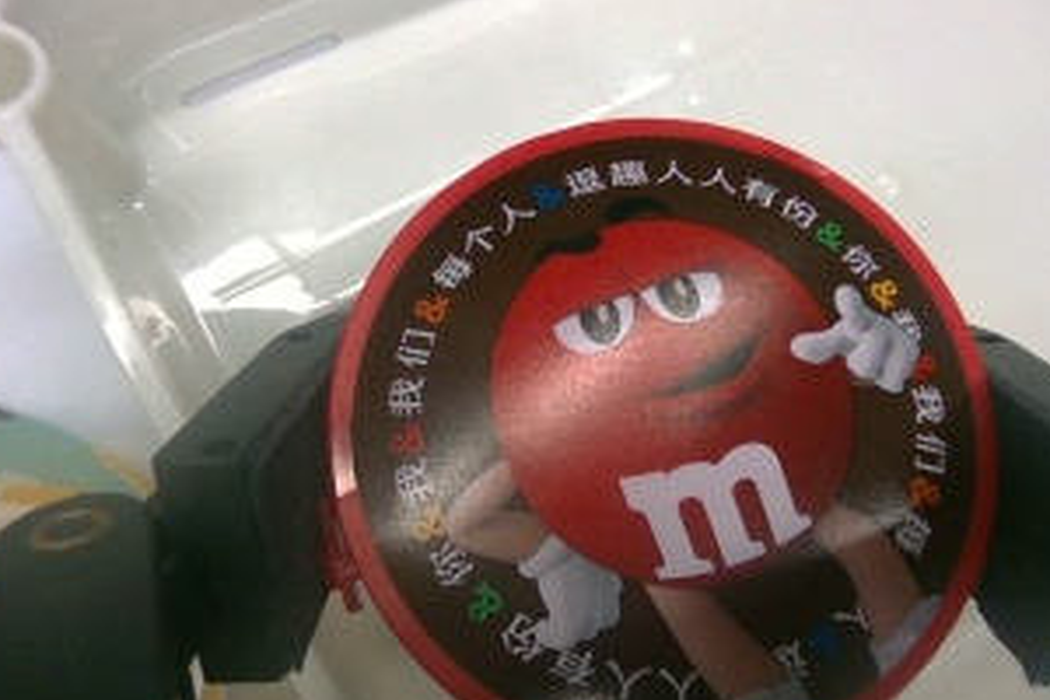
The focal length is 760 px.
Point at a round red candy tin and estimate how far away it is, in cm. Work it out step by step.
Pixel: (659, 425)
Endpoints: (330, 427), (990, 467)
Size in pixels = sqrt((990 - 330)^2 + (467 - 427)^2) = 661 px
Physical size ≈ 7.0 cm
Distance from the camera = focal length * physical size / size in pixels = 760 * 7.0 / 661 = 8.0 cm
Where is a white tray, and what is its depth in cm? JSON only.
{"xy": [232, 113], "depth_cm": 15.9}
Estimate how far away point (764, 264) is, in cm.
8.6
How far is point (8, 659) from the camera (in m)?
0.052
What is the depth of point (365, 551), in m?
0.074
